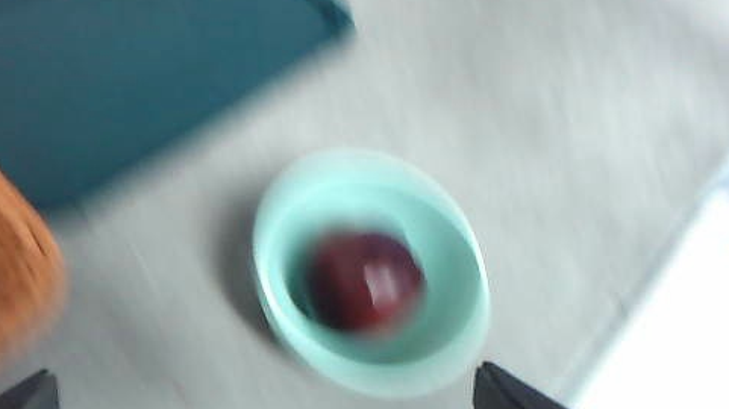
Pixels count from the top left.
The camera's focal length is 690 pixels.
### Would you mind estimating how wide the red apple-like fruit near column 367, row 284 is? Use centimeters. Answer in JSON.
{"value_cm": 5.9}

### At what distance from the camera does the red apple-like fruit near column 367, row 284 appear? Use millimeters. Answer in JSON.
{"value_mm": 337}

